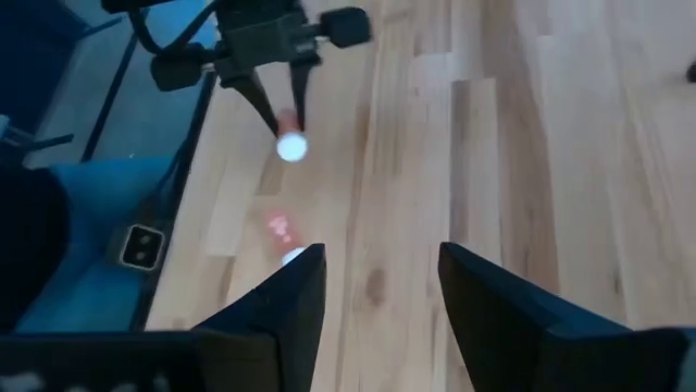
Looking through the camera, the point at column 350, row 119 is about 39.7cm away.
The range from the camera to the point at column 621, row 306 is 26.5cm.
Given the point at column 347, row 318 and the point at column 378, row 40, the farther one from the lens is the point at column 378, row 40.
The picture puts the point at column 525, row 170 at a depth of 32.2cm.
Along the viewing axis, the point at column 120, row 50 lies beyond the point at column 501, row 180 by 165.6cm.
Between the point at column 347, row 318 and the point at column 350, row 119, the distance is 21.2cm.
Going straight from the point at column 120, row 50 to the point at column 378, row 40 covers 216.5cm.
